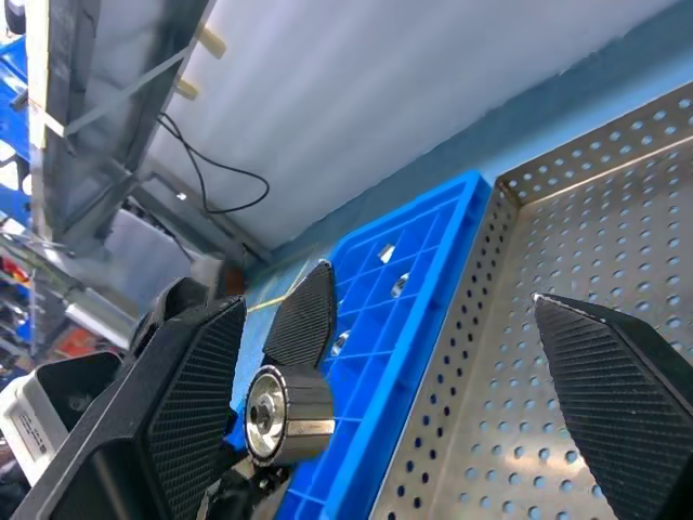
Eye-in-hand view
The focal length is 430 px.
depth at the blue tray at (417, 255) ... 42.1 centimeters
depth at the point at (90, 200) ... 80.6 centimeters
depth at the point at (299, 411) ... 17.1 centimeters
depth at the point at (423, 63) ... 58.5 centimeters
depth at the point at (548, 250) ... 33.6 centimeters
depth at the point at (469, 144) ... 58.0 centimeters
